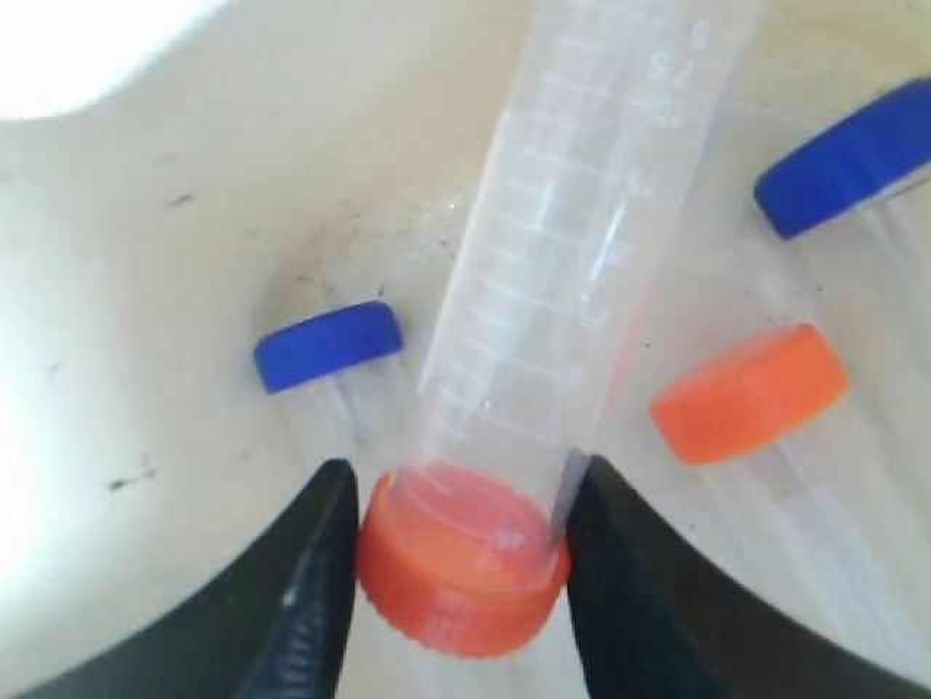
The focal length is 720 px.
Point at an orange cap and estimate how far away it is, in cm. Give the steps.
Location: (463, 573)
Opposite edges: (360, 531), (559, 592)
Span in the image = √((559 − 360)² + (592 − 531)²) = 208 px
True span ≈ 3.1 cm
Depth = focal length × true span ÷ span in the image = 720 × 3.1 ÷ 208 = 10.7 cm
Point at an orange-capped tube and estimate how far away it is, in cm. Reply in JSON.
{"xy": [568, 262], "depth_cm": 12.0}
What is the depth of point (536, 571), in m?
0.105
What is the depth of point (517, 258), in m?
0.122
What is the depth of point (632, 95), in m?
0.115
